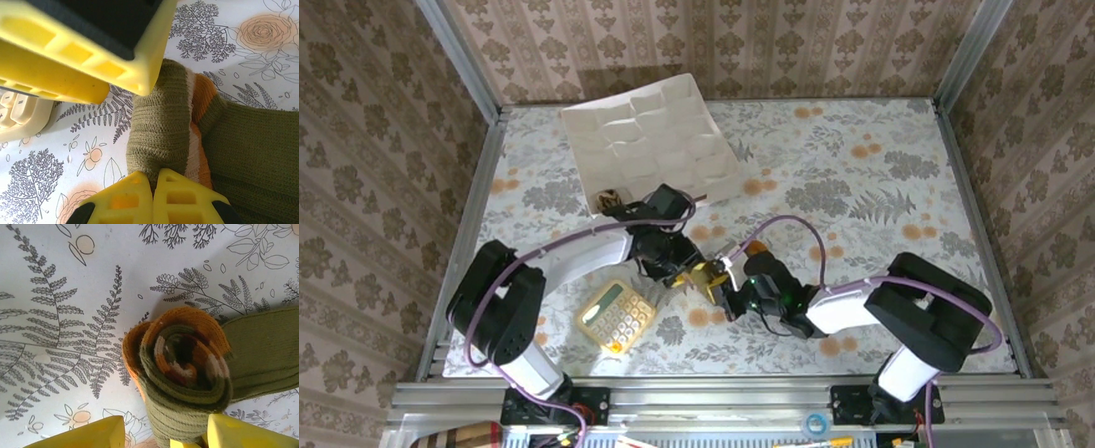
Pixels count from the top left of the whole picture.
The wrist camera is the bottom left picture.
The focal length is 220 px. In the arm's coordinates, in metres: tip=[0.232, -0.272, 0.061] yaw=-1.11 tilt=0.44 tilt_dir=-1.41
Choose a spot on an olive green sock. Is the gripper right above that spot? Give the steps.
Olive green sock: pixel (183, 363)
Spot straight below the gripper: (159, 411)
Offset right in the image ≈ 0.020 m
Offset up in the image ≈ 0.013 m
Image right, in the arm's axes = (cos(yaw), sin(yaw)) = (cos(-1.11), sin(-1.11)) = (0.445, -0.896)
Image up, in the arm's axes = (-sin(yaw), cos(yaw)) = (0.896, 0.445)
Move = offset right × image right + offset up × image up = 0.020 × (0.445, -0.896) + 0.013 × (0.896, 0.445) = (0.021, -0.012) m
Goal = tip + move = (0.232, -0.272) + (0.021, -0.012) = (0.253, -0.284) m
Length of the move = √(0.021² + (-0.012)²) = 0.024 m
Lined up (within 0.02 m)? 0.024 ≥ 0.02, so no
